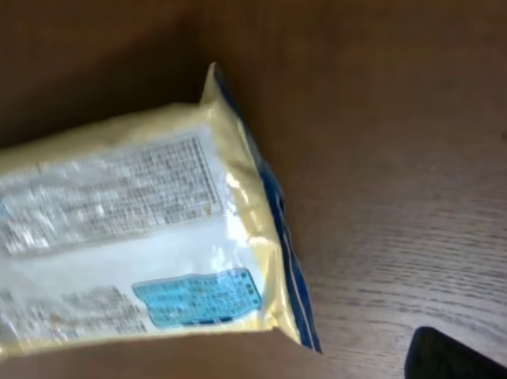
The packet is on the left or the right of the end effector?
Answer: Left.
